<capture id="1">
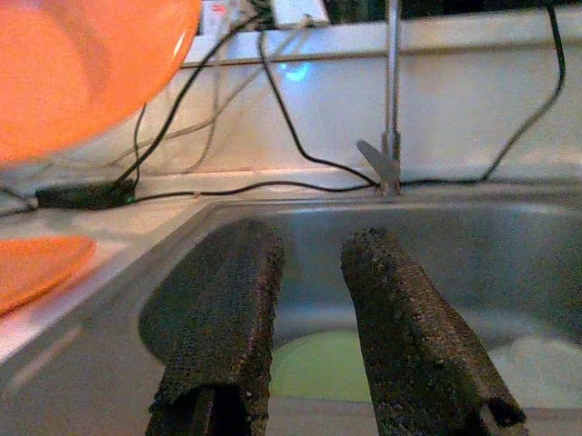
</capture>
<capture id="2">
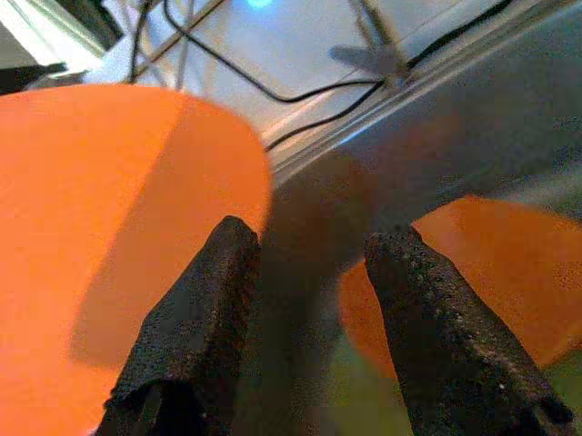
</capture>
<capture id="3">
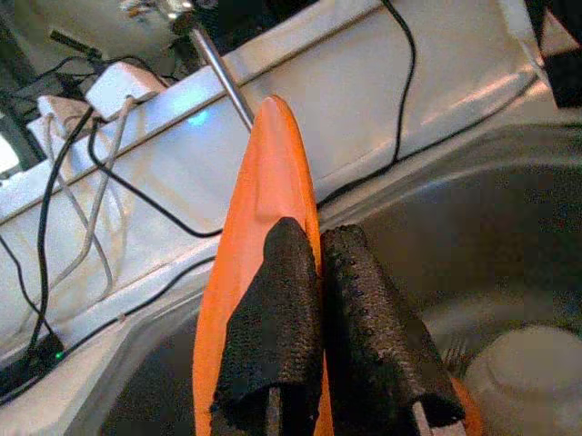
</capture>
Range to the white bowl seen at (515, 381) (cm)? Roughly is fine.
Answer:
29 cm
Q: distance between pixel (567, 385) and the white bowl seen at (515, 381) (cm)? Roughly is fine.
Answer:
4 cm
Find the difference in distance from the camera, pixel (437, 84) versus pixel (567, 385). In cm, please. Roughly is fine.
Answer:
22 cm
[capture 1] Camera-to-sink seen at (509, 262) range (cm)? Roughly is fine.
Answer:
46 cm
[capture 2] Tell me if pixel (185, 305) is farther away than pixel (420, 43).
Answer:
no
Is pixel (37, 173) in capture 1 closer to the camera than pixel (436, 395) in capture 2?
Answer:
no
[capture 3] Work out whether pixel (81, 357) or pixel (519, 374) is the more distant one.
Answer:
pixel (81, 357)
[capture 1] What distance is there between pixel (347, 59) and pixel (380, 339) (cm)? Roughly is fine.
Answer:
51 cm
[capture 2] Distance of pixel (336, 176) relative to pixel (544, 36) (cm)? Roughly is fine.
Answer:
23 cm
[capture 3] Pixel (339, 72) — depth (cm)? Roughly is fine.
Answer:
47 cm
